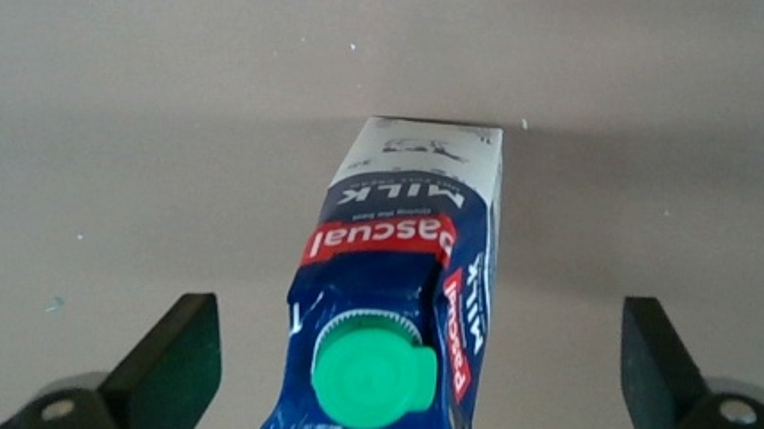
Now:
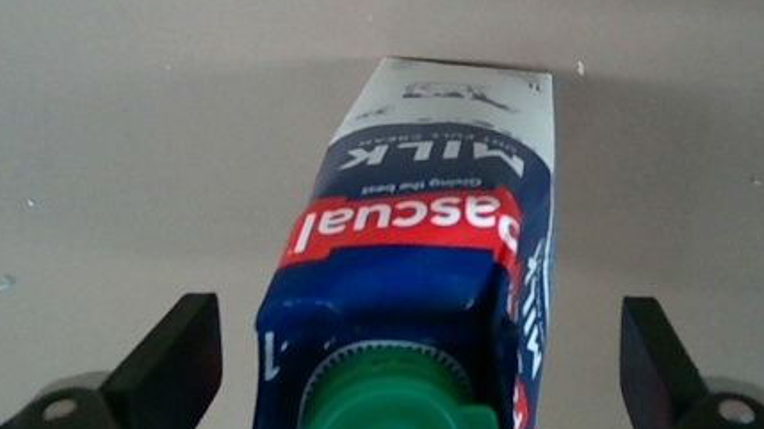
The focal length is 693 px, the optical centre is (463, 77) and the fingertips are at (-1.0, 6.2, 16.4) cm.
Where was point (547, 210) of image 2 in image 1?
[484, 232]
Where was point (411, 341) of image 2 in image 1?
[383, 310]
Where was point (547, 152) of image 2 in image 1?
[486, 189]
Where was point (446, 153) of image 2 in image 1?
[409, 192]
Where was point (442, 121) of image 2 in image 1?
[409, 170]
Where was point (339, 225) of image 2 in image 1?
[338, 239]
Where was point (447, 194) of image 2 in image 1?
[408, 219]
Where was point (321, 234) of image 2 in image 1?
[326, 245]
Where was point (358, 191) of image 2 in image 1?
[350, 218]
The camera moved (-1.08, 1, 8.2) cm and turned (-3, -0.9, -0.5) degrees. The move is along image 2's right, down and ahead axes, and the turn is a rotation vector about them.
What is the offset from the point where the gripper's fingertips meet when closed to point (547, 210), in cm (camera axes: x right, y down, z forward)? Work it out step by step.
Same point in image 1: (484, 232)
Lens distortion: small
Without the rotation = (484, 232) rotated by (3, 0.9, 0.5) degrees = (493, 195)
Parallax in x = 493 - 547 = -54 px
Pixels from centre = 493 - 463 = 30 px
Depth = (focal length * move right - pixels from centre * move ahead) / parallax = (693 * (-1.08) - 30 * 8.2) / (-54) = (-748.44 - 246) / (-54) = -994.44 / (-54) = 18.4 cm
Right of the camera = (x - centre x) * depth / focal length = (547 - 463) * 18.4 / 693 = 2.2 cm
Down from the camera = (y - centre y) * depth / focal length = (210 - 77) * 18.4 / 693 = 3.5 cm
From the fingertips = (right, down, depth) - fingertips = (2.2, 3.5, 18.4) - (-1.0, 6.2, 16.4) = (3.2, -2.7, 2.0) cm
Would closing now pinch that exact spot? no
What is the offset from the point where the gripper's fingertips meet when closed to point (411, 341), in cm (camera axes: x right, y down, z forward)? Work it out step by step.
Same point in image 1: (383, 310)
Lens distortion: small
Without the rotation = (383, 310) rotated by (3, 0.9, 0.5) degrees = (393, 269)
Parallax in y = 269 - 341 = -72 px
Pixels from centre = 269 - 77 = 192 px
Depth = (focal length * move down - pixels from centre * move ahead) / parallax = (693 * 1 - 192 * 8.2) / (-72) = (693 - 1574.4) / (-72) = -881.4 / (-72) = 12.2 cm
Right of the camera = (x - centre x) * depth / focal length = (411 - 463) * 12.2 / 693 = -0.9 cm
Down from the camera = (y - centre y) * depth / focal length = (341 - 77) * 12.2 / 693 = 4.6 cm
From the fingertips = (right, down, depth) - fingertips = (-0.9, 4.6, 12.2) - (-1.0, 6.2, 16.4) = (0.1, -1.6, -4.2) cm
Would closing now pinch that exact spot? no
